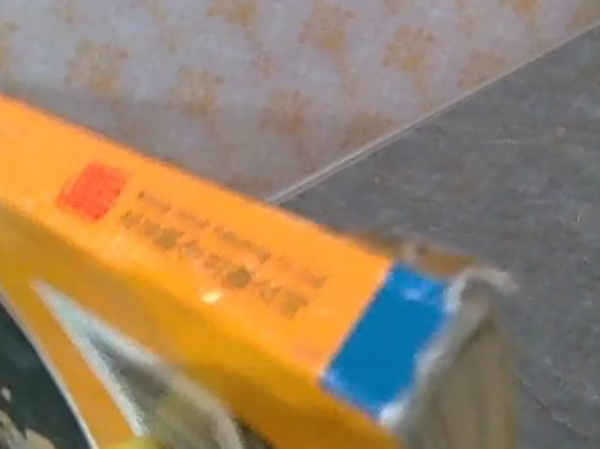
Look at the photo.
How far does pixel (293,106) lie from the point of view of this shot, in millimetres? Depth: 793 mm.
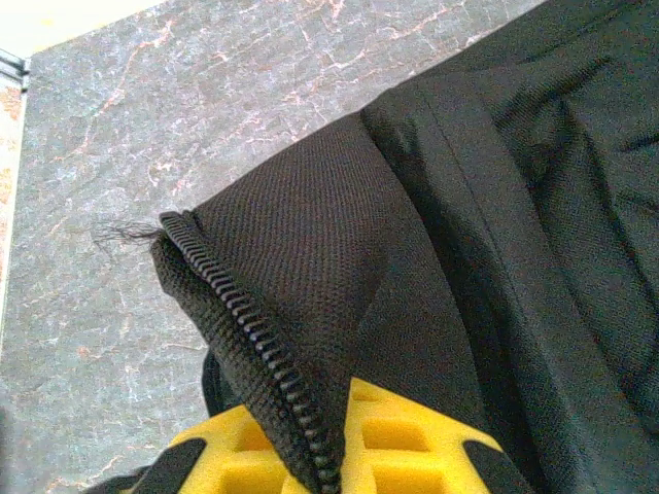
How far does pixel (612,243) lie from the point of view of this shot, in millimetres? Depth: 256 mm.
